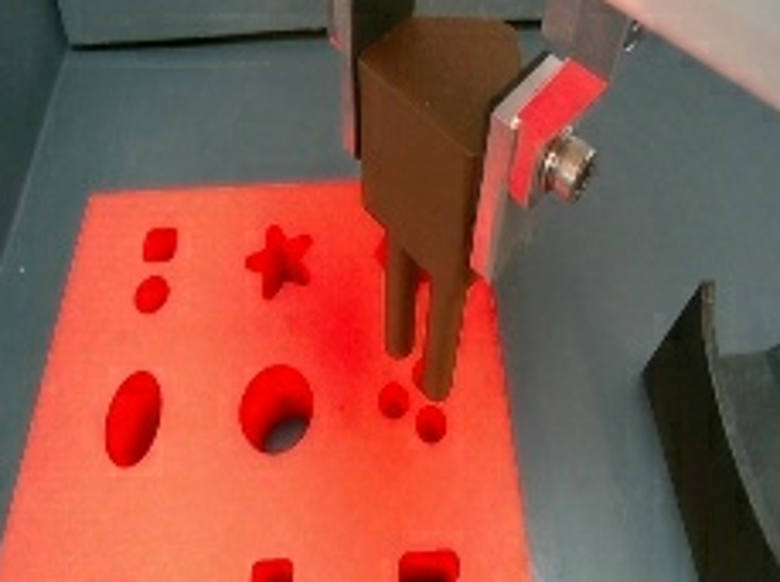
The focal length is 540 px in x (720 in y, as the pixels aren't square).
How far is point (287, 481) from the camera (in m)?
0.245
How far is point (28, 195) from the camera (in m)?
0.377
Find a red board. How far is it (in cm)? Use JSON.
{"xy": [158, 525], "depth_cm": 23.6}
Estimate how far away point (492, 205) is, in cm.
11.9
